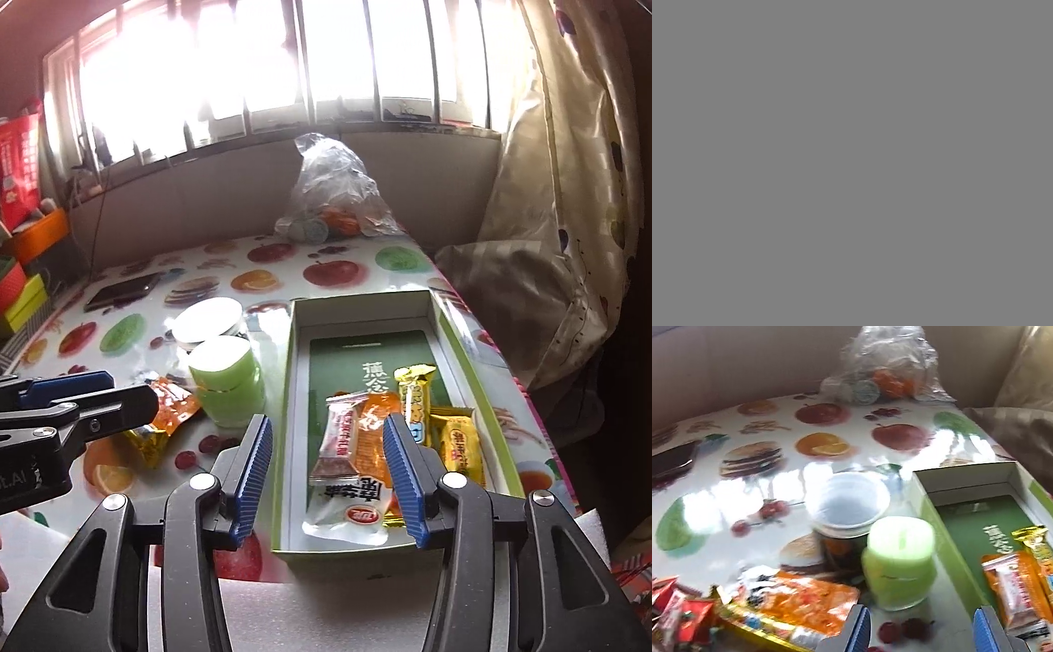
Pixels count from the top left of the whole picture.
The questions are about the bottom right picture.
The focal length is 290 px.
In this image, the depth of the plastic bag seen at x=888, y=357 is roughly 47 cm.
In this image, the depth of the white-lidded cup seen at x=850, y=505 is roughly 24 cm.
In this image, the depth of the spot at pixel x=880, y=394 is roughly 53 cm.
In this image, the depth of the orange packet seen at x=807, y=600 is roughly 23 cm.
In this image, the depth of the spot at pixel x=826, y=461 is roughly 39 cm.
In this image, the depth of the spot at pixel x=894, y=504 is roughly 32 cm.
